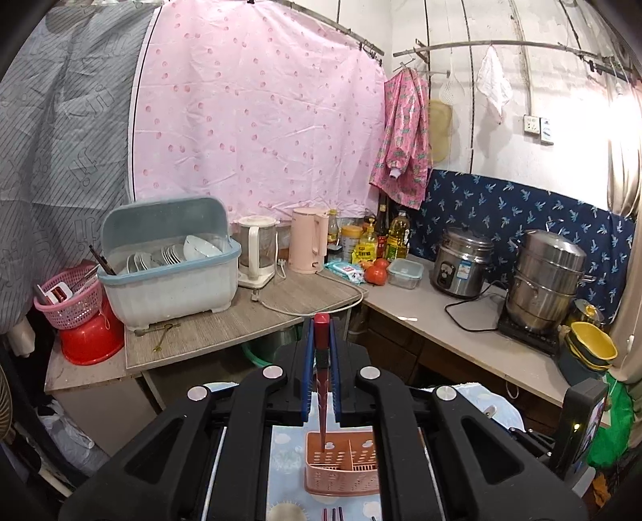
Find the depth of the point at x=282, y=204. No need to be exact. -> approx. 99 centimeters
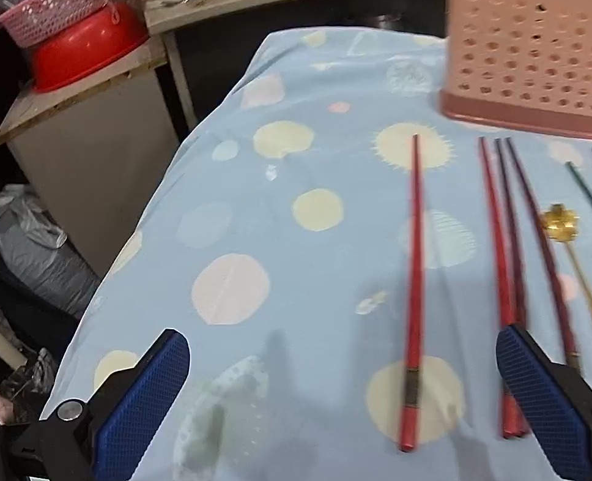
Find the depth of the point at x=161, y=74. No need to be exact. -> approx. 61 centimeters
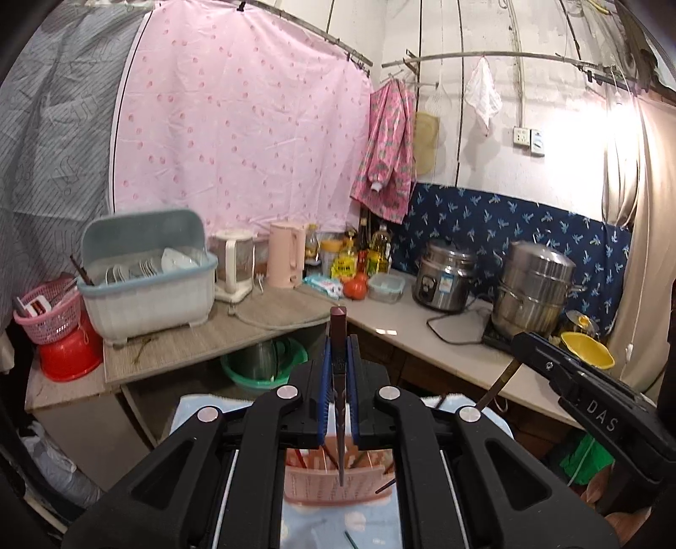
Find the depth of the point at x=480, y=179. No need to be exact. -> approx. 112 centimeters
